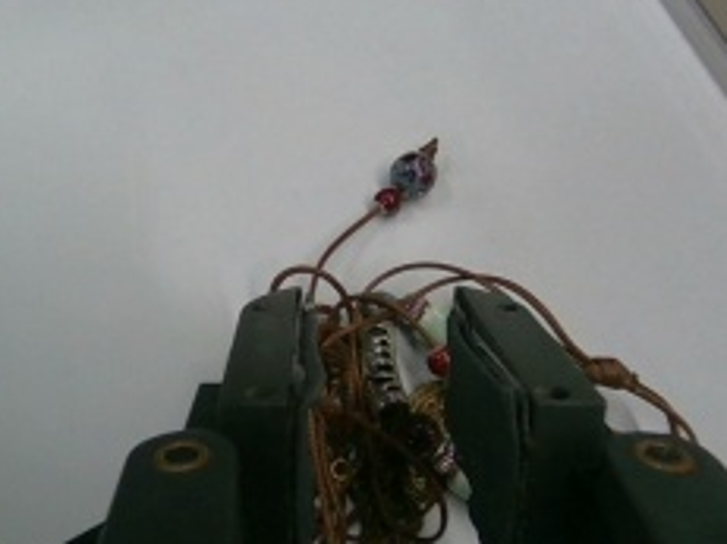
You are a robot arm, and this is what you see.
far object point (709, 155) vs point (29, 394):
point (709, 155)
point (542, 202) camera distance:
0.158 m
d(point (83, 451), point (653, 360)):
0.115 m
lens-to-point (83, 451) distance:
0.126 m
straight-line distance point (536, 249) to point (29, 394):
0.110 m
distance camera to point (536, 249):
0.153 m
